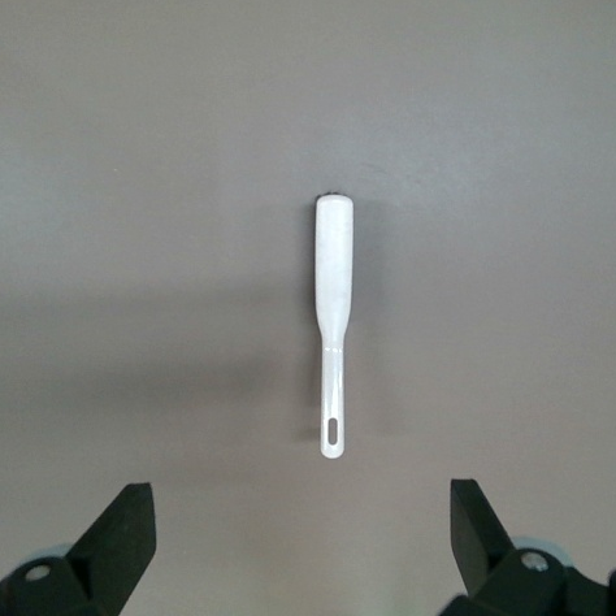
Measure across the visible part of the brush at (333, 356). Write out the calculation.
Actual size ≈ 27.5 cm
Endpoints: (333, 194), (333, 458)
Size in pixels = 458 − 194 = 264 px
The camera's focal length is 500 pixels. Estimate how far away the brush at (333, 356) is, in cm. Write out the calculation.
Distance = focal length × actual size ÷ size in pixels = 500 × 27.5 ÷ 264 = 52.1 cm
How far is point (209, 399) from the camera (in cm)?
60.3
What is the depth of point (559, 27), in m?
0.54
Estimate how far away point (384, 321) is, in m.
0.59
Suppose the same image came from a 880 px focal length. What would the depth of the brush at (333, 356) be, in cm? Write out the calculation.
Distance = focal length × actual size ÷ size in pixels = 880 × 27.5 ÷ 264 = 91.7 cm
